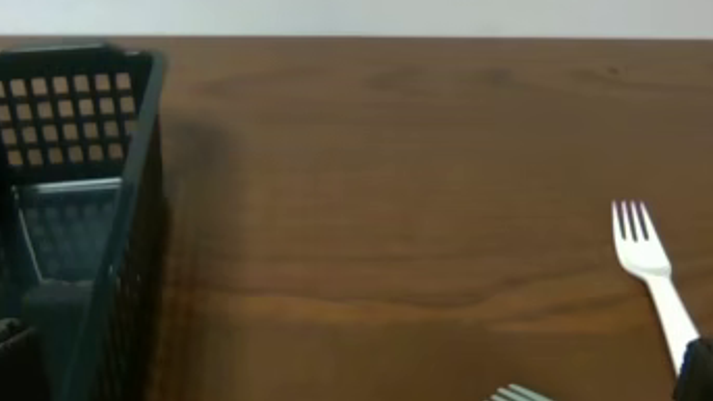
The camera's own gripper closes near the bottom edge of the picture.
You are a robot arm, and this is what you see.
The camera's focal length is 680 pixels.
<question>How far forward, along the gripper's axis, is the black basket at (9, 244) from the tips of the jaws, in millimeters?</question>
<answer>244 mm</answer>
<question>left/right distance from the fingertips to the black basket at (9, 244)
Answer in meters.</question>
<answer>0.196 m left</answer>
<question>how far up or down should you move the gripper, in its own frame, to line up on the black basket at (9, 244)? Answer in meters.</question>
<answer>0.140 m down</answer>
